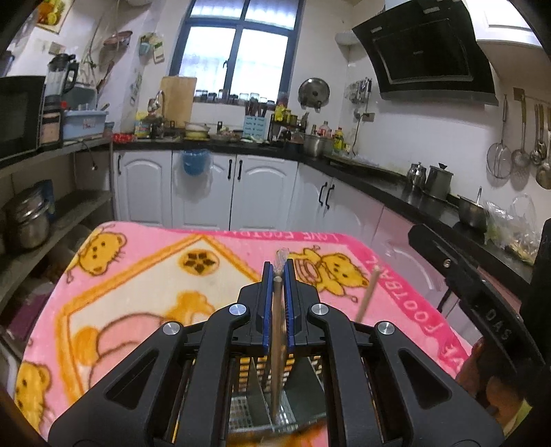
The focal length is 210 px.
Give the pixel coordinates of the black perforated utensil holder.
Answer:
[255,392]

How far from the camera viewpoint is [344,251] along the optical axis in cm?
57.5

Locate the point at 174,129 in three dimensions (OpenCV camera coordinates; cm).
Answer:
(-81.9, -73.3, 148.0)

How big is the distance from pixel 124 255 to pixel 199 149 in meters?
0.957

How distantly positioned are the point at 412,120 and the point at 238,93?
1.431 m

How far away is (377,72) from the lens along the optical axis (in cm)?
107.3

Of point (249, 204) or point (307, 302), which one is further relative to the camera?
point (249, 204)

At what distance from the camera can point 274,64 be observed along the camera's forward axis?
162.6cm

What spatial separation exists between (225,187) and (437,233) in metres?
1.183

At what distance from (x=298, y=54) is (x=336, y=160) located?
1.322 meters

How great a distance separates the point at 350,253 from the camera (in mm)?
572

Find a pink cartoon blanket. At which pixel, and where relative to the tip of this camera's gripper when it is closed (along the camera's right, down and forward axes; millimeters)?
[145,275], offset (-252, 75, 215)

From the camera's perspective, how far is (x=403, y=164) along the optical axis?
1.139 m

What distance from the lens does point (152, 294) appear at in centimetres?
30.8

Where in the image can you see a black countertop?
[379,179]

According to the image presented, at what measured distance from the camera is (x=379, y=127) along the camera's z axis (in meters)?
1.339

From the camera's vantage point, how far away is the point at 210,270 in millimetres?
407

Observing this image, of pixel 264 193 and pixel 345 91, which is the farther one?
pixel 345 91

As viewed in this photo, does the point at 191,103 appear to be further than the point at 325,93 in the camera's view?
No

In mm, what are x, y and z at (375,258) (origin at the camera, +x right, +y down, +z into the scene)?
(293, 115, 561)
